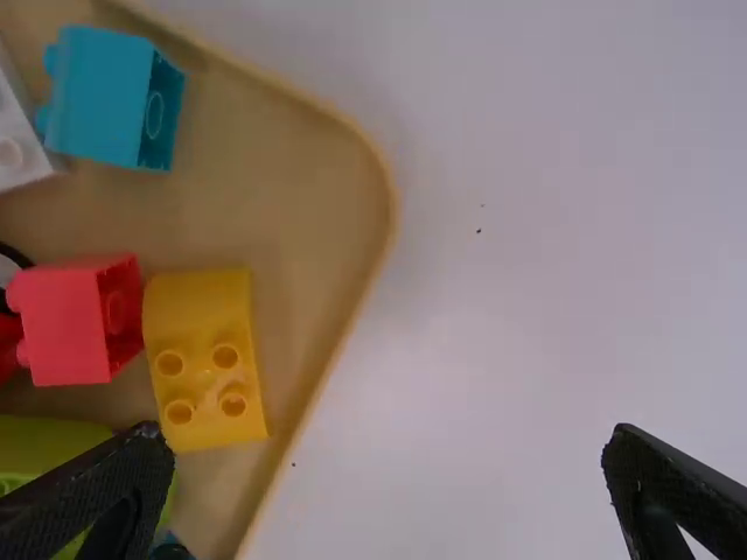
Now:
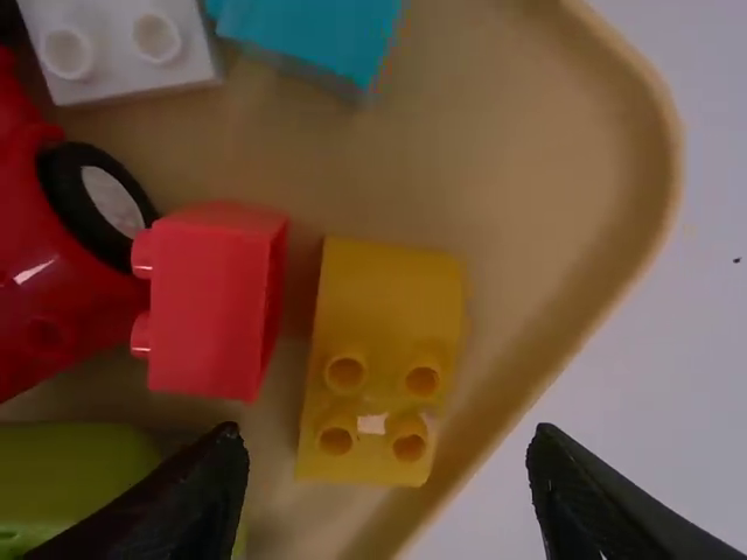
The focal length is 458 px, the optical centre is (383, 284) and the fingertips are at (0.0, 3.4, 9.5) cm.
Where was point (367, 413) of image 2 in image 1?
[194, 389]
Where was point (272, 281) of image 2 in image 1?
[118, 301]
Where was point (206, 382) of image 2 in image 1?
[72, 376]
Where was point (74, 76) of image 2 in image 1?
out of view
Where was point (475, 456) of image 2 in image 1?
[308, 404]
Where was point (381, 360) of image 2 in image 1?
[193, 350]
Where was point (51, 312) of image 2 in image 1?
out of view
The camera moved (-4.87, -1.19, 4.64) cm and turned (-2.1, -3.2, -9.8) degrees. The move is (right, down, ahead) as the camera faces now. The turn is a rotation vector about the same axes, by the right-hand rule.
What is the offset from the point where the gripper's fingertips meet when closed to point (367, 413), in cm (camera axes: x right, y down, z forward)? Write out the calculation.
In image 1: (194, 389)
Lens distortion: small
Without the rotation = (194, 389) rotated by (2.1, 3.2, 9.8) degrees = (211, 339)
Parallax in x = 211 - 367 = -156 px
Pixels from centre = 211 - 383 = -172 px
Depth = (focal length × move right - pixels from centre × move ahead) / parallax = (458 × (-4.87) - (-172) × 4.64) / (-156) = (-2230.46 - (-798.08)) / (-156) = -1432.38 / (-156) = 9.2 cm
Right of the camera = (x - centre x) × depth / focal length = (367 - 383) × 9.2 / 458 = -0.3 cm
Down from the camera = (y - centre y) × depth / focal length = (413 - 284) × 9.2 / 458 = 2.6 cm
Offset = (right, down, depth) - fingertips = (-0.3, 2.6, 9.2) - (0.0, 3.4, 9.5) = (-0.3, -0.8, -0.3) cm
If I closed now, would that point be between the fingertips? yes
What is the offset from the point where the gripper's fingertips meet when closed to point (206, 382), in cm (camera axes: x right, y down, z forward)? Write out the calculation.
In image 1: (72, 376)
Lens distortion: small
Without the rotation = (72, 376) rotated by (2.1, 3.2, 9.8) degrees = (100, 306)
Parallax in x = 100 - 206 = -106 px
Pixels from centre = 100 - 383 = -283 px
Depth = (focal length × move right - pixels from centre × move ahead) / parallax = (458 × (-4.87) - (-283) × 4.64) / (-106) = (-2230.46 - (-1313.12)) / (-106) = -917.34 / (-106) = 8.7 cm
Right of the camera = (x - centre x) × depth / focal length = (206 - 383) × 8.7 / 458 = -3.4 cm
Down from the camera = (y - centre y) × depth / focal length = (382 - 284) × 8.7 / 458 = 1.9 cm
Offset = (right, down, depth) - fingertips = (-3.4, 1.9, 8.7) - (0.0, 3.4, 9.5) = (-3.4, -1.5, -0.8) cm
If I closed now, would that point be between the fingertips? maybe
